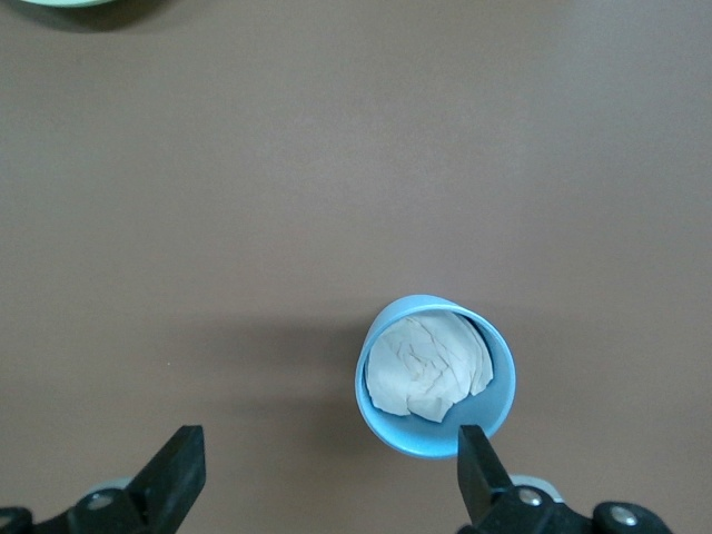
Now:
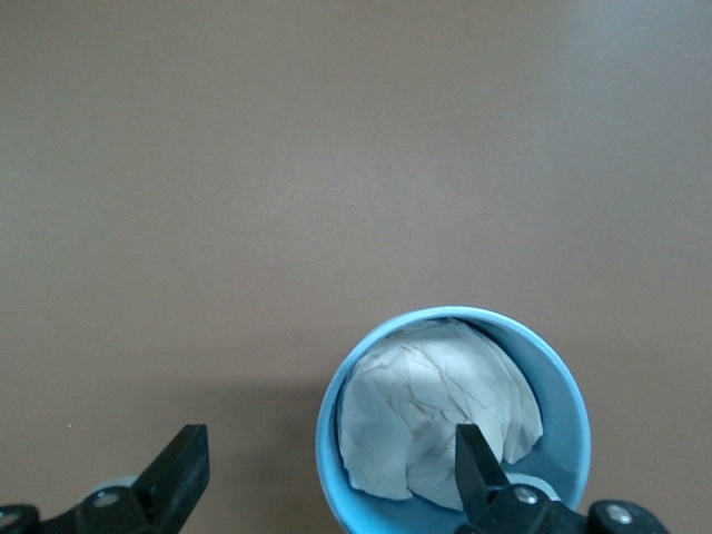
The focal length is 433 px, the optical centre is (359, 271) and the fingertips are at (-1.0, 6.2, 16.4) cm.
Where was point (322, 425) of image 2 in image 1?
[358, 371]
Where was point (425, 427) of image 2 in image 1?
[421, 371]
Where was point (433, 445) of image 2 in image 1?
[425, 383]
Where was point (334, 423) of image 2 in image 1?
[363, 369]
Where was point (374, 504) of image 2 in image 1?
[388, 417]
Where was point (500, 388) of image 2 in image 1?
[470, 348]
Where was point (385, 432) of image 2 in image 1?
[395, 375]
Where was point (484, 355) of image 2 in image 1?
[457, 326]
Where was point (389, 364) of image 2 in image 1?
[398, 331]
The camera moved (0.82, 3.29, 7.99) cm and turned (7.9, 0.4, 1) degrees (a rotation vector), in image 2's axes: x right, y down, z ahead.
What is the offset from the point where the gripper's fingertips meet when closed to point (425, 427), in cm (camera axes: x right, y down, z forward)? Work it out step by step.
Same point in image 1: (421, 371)
Lens distortion: small
Corrected for the turn = (421, 371) rotated by (-7.9, -0.4, -1) degrees = (423, 435)
Parallax in y = 435 − 427 = 8 px, too small to triangulate
Depth ≈ 15.8 cm
Right of the camera = (x − centre x) × depth ÷ focal length = (425 − 359) × 15.8 ÷ 433 = 2.4 cm
Down from the camera = (y − centre y) × depth ÷ focal length = (427 − 271) × 15.8 ÷ 433 = 5.7 cm
From the fingertips = (right, down, depth) − fingertips = (2.4, 5.7, 15.8) − (-1.0, 6.2, 16.4) = (3.4, -0.5, -0.6) cm
Between the fingers? maybe
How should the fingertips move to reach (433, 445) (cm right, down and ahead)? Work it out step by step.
Same point in image 1: (425, 383)
Lens distortion: small
Corrected for the turn = (425, 383) rotated by (-7.9, -0.4, -1) degrees = (427, 448)
Parallax in x = 427 − 433 = -6 px, too small to triangulate
Depth ≈ 15.8 cm
Right of the camera = (x − centre x) × depth ÷ focal length = (433 − 359) × 15.8 ÷ 433 = 2.7 cm
Down from the camera = (y − centre y) × depth ÷ focal length = (445 − 271) × 15.8 ÷ 433 = 6.3 cm
From the fingertips = (right, down, depth) − fingertips = (2.7, 6.3, 15.8) − (-1.0, 6.2, 16.4) = (3.7, 0.1, -0.6) cm
Between the fingers? maybe
